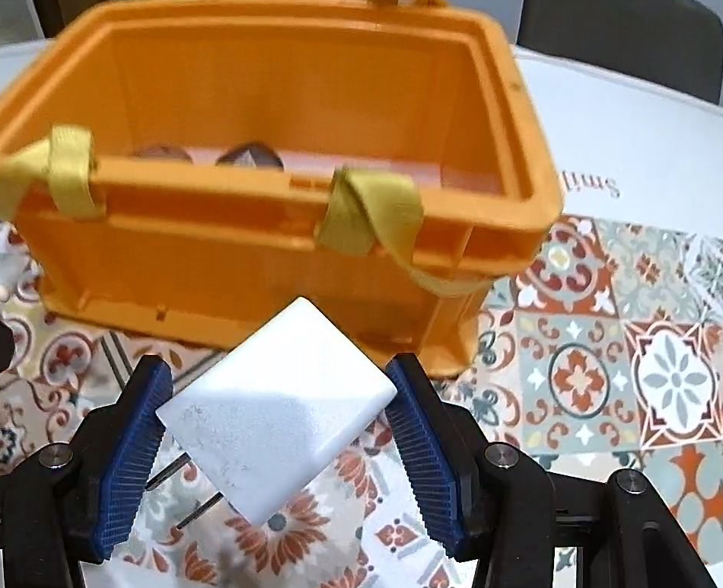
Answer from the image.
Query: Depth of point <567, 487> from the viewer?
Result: 77 mm
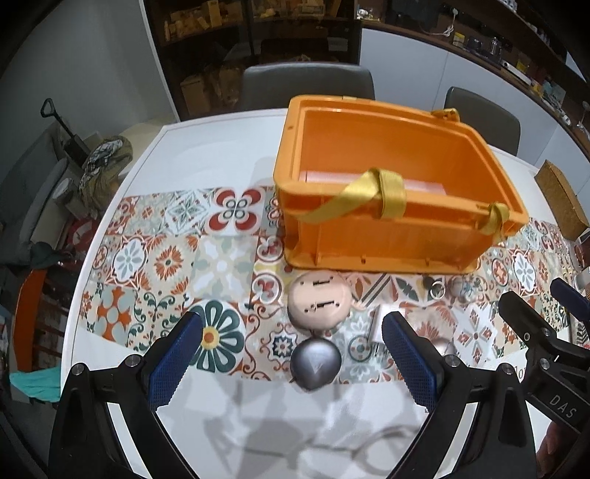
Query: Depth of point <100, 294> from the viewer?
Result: 285 mm
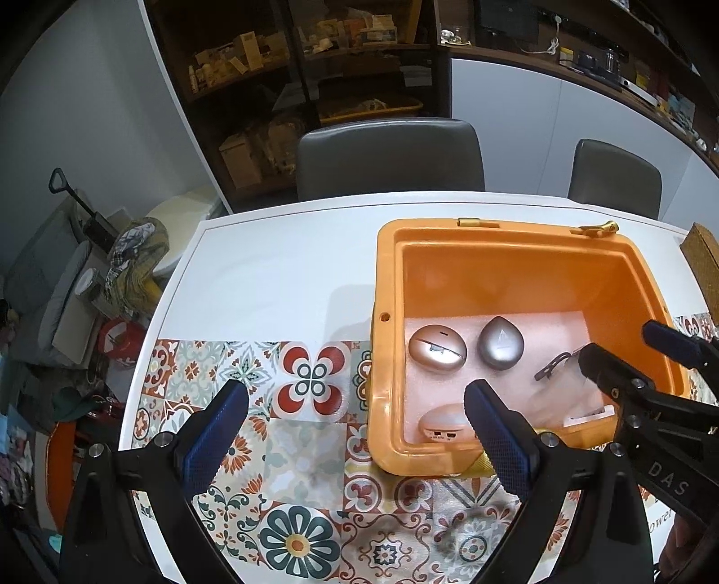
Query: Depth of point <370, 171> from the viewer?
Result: 496 mm
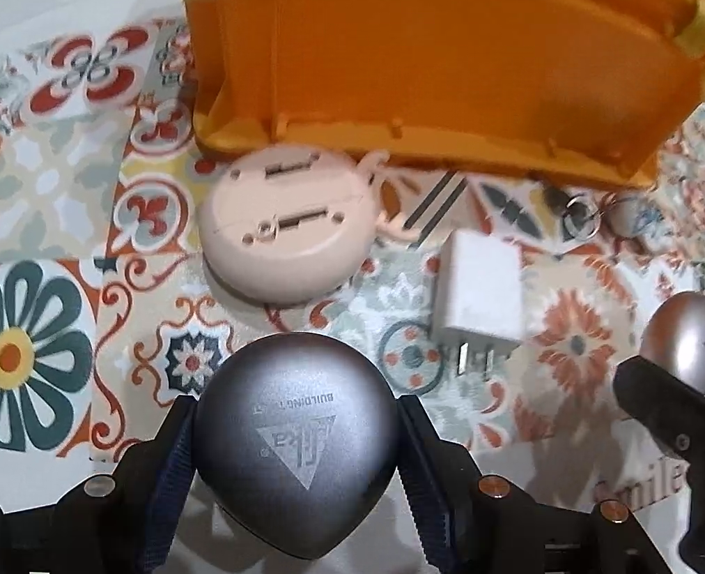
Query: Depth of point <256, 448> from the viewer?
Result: 92 mm
